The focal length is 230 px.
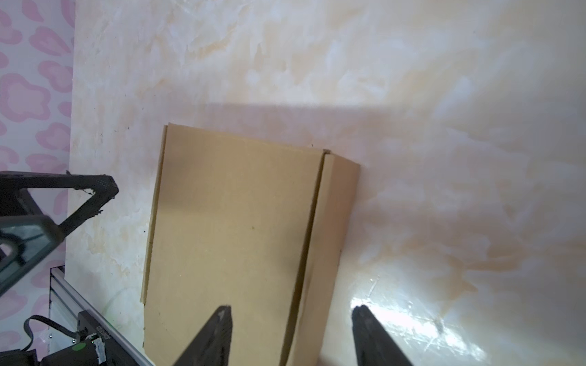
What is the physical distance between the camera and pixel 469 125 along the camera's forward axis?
4.90 inches

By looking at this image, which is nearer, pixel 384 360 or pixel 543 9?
pixel 384 360

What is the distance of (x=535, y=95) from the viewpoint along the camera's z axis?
0.11 m

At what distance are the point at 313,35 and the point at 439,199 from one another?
0.14m

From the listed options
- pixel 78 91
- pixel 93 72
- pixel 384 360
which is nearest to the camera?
pixel 384 360

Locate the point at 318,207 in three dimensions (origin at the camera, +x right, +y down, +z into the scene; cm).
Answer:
(1.3, 1.2, 11.6)

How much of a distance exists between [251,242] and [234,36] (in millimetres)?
188

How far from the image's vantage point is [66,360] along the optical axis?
0.31 m

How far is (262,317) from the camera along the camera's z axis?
13.0 centimetres

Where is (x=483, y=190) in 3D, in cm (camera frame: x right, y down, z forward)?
(9.9, 0.4, 12.1)

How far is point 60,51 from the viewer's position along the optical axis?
52.6cm

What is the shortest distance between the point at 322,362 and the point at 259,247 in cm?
10.2

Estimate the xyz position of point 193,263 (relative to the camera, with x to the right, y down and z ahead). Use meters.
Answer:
(-0.072, 0.055, 0.165)

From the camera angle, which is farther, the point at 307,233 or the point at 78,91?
the point at 78,91

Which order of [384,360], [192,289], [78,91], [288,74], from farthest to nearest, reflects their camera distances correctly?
[78,91] → [288,74] → [192,289] → [384,360]

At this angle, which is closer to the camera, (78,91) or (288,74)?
(288,74)

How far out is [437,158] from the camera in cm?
13.2

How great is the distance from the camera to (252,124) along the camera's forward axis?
207 mm

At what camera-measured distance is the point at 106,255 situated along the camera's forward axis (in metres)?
0.37

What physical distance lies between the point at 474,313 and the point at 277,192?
0.12 m

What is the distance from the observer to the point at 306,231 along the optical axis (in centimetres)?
11.7

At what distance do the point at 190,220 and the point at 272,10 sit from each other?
176 mm

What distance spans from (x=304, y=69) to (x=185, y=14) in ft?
0.61
